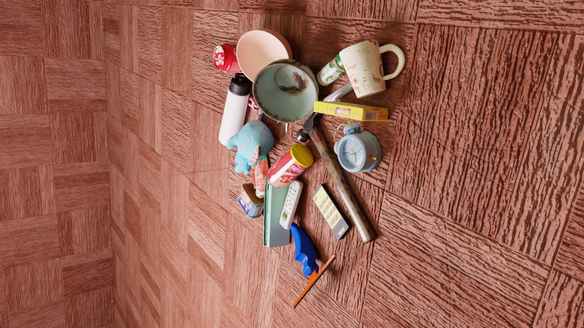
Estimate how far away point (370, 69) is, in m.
0.790
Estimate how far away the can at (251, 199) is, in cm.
128.3
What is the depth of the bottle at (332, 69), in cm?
93.0
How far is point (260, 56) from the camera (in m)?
1.045
